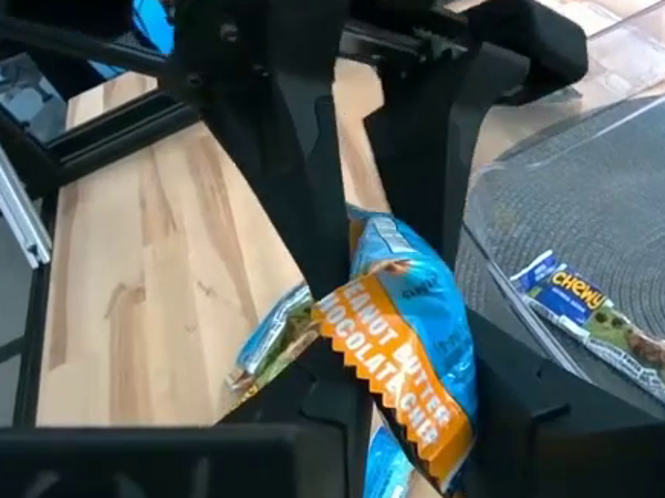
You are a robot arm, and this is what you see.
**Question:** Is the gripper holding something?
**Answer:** Yes, the gripper is holding a wrapped snack.

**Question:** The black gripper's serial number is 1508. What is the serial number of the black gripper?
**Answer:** 1508

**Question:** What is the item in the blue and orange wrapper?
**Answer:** A peanut butter chocolate snack bar

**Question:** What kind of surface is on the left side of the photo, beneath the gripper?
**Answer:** A light wooden tabletop

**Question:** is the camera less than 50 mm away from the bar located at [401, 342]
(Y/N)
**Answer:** N.

